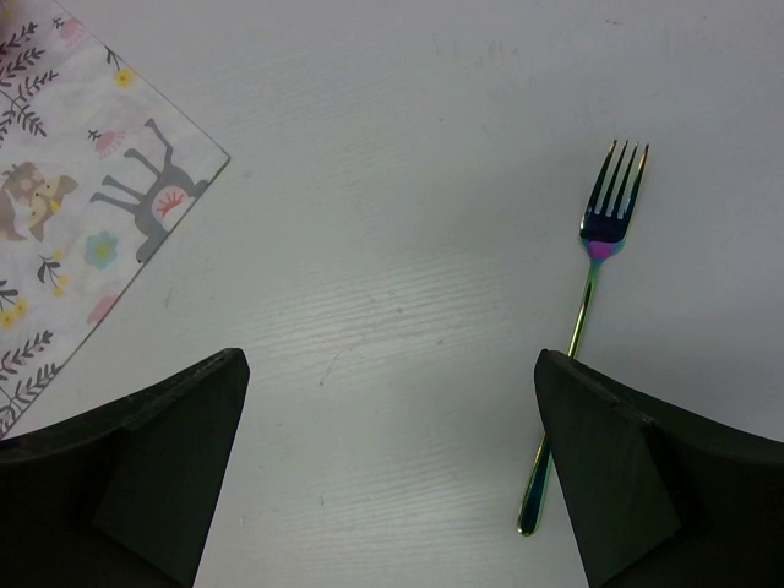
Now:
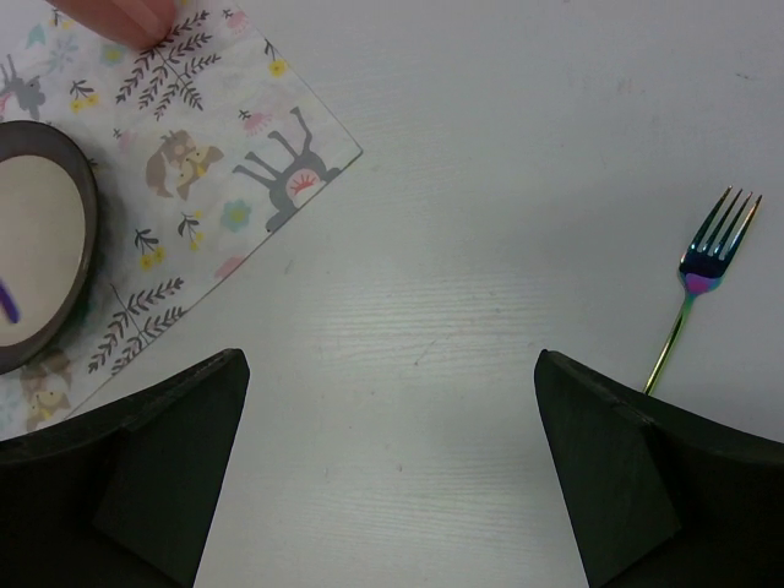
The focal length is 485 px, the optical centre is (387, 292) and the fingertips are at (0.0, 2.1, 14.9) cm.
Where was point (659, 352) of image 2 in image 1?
[574, 326]
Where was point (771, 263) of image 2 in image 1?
[668, 215]
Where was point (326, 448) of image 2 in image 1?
[239, 495]
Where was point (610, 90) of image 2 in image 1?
[481, 53]
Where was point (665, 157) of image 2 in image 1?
[548, 118]
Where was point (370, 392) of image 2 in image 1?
[277, 423]
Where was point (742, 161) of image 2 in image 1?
[624, 110]
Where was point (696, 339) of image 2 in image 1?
[607, 307]
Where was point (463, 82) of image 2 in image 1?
[327, 67]
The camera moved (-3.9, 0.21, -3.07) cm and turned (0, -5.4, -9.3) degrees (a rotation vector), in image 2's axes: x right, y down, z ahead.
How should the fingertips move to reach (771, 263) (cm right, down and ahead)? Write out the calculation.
Match in image 1: (668, 215)
Lens distortion: small
Without the rotation = (668, 215) rotated by (0, 5.4, 9.3) degrees = (742, 263)
Shift in x = 742 - 771 = -29 px
Pixels from centre = 742 - 387 = 355 px
Depth = (focal length × move right - pixels from centre × move ahead) / shift = (485 × (-3.9) - 355 × (-3.07)) / (-29) = (-1891.5 - (-1089.85)) / (-29) = -801.65 / (-29) = 27.6 cm
Right of the camera ≈ 22.2 cm
Down from the camera ≈ -1.6 cm
From the fingertips = (right, down, depth) - fingertips = (22.2, -1.6, 27.6) - (0.0, 2.1, 14.9) = (22.2, -3.7, 12.7) cm
Would closing now pinch that exact spot? no
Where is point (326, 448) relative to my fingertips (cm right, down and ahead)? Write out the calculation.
Match in image 1: (239, 495)
Lens distortion: small
Without the rotation = (239, 495) rotated by (0, 5.4, 9.3) degrees = (258, 467)
Shift in x = 258 - 326 = -68 px
Pixels from centre = 258 - 387 = -129 px
Depth = (focal length × move right - pixels from centre × move ahead) / shift = (485 × (-3.9) - (-129) × (-3.07)) / (-68) = (-1891.5 - 396.03) / (-68) = -2287.53 / (-68) = 33.6 cm
Right of the camera ≈ -4.3 cm
Down from the camera ≈ 11.0 cm
From the fingertips = (right, down, depth) - fingertips = (-4.3, 11.0, 33.6) - (0.0, 2.1, 14.9) = (-4.3, 8.9, 18.7) cm
Would closing now pinch that exact spot? no
